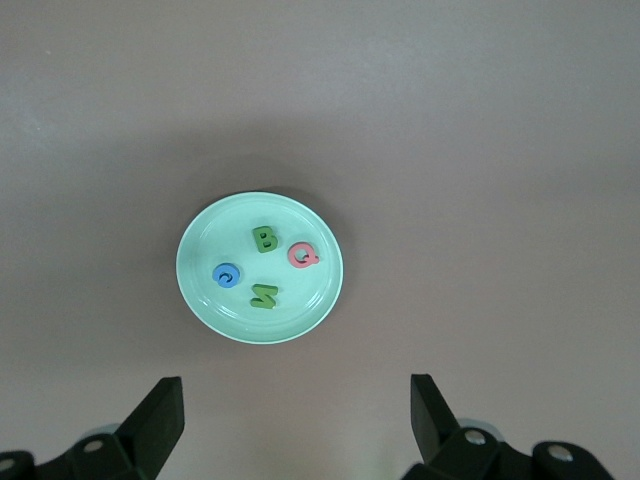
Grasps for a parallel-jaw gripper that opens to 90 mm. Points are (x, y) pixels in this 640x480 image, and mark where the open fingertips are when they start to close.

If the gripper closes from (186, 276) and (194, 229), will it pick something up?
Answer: No

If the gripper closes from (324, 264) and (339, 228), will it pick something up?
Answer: No

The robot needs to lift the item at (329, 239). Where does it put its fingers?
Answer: [[170, 271], [214, 274]]

